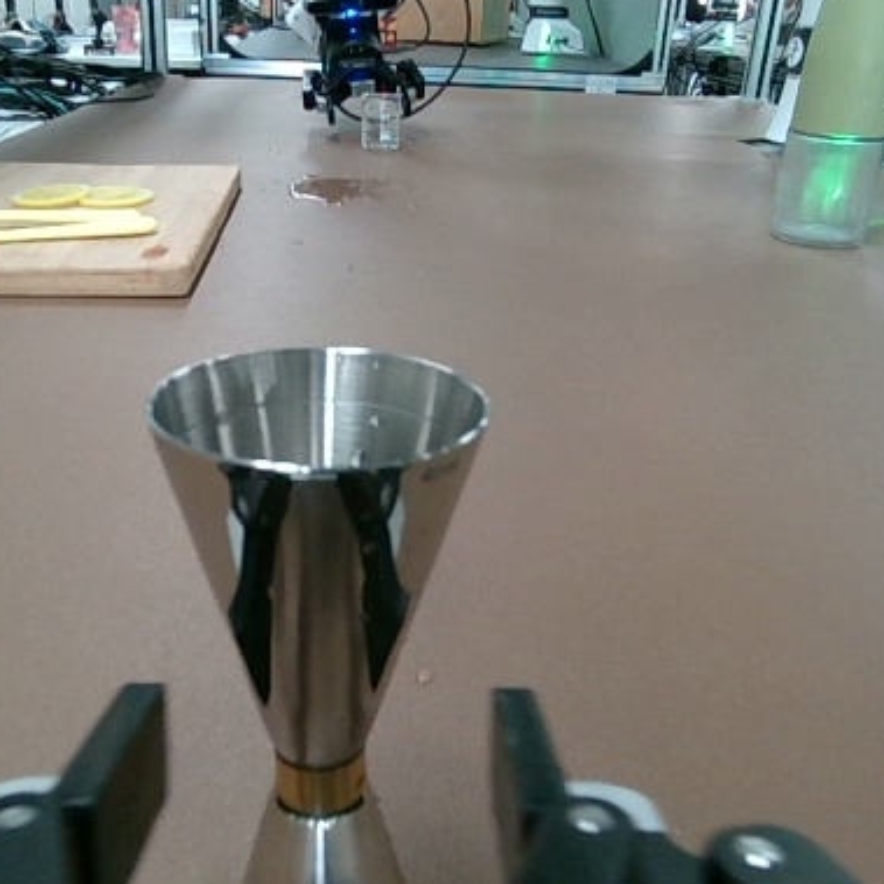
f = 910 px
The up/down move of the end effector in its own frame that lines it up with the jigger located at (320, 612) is 3.7 cm up.
